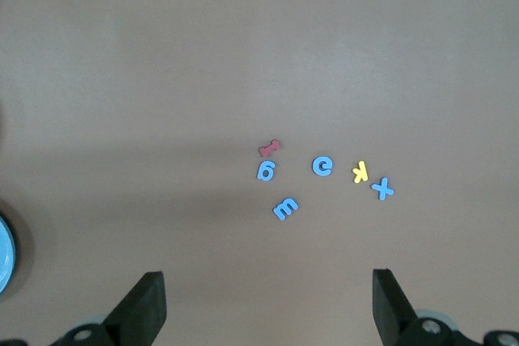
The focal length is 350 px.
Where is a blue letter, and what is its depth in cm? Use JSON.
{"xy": [282, 209], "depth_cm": 57.5}
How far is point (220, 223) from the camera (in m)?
0.577
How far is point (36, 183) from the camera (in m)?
0.560
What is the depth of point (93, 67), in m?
0.542
